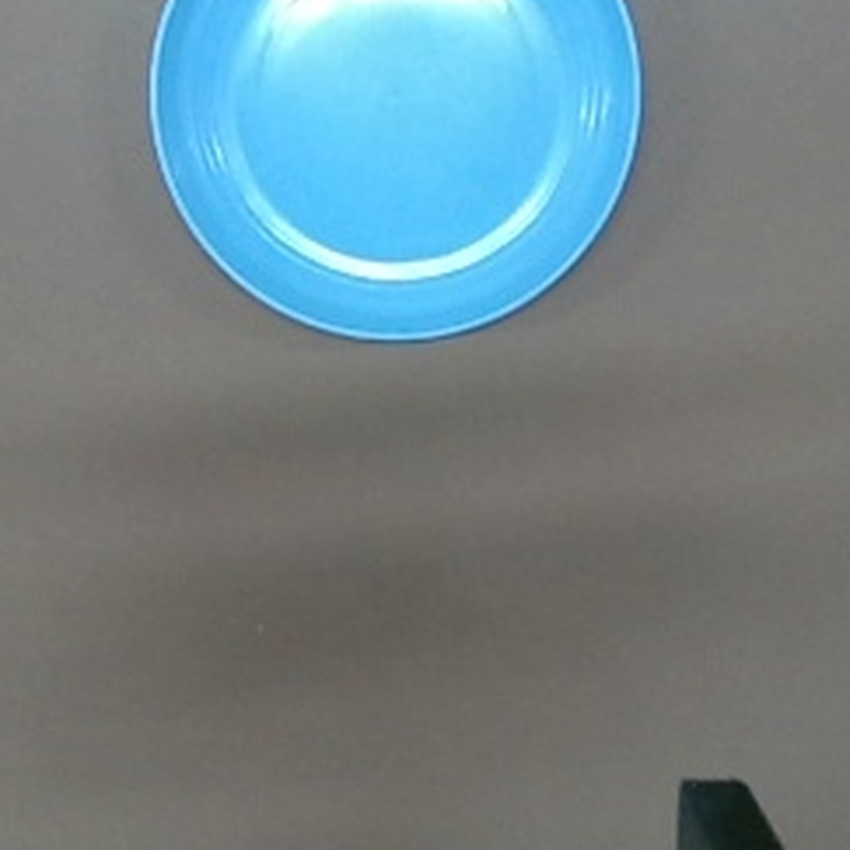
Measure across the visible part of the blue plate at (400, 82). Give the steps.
Real span ≈ 19.6 cm
Edges: (152, 92), (638, 92)
Span in pixels = 638 - 152 = 486 px
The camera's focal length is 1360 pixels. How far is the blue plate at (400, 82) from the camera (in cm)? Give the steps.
Distance = focal length · real span / span in pixels = 1360 · 19.6 / 486 = 54.8 cm
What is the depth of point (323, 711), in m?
0.613
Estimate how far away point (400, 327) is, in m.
0.564
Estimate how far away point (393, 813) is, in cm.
62.0
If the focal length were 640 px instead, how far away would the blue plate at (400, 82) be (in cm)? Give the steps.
Distance = focal length · real span / span in pixels = 640 · 19.6 / 486 = 25.8 cm
